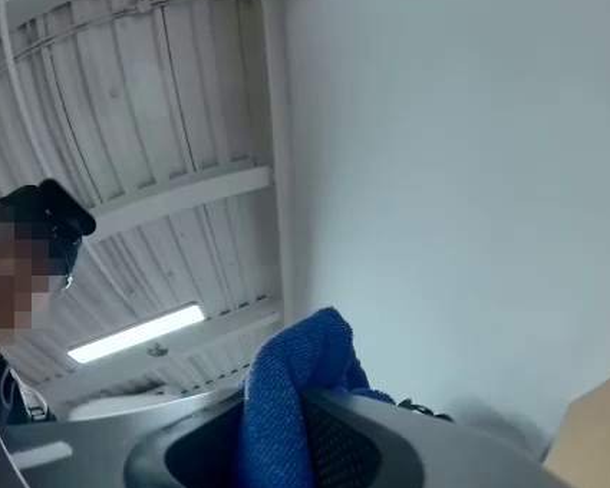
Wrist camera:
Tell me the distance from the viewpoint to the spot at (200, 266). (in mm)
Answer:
Its depth is about 1914 mm.
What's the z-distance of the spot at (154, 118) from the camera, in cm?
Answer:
Roughly 118.0 cm.
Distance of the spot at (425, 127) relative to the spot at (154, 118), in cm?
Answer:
Roughly 153.7 cm.
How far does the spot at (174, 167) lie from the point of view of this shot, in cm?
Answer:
Roughly 140.2 cm.
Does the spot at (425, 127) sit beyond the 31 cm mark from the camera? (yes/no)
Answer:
Yes.
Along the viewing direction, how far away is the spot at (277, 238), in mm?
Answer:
The camera is 2018 mm from the spot at (277, 238).
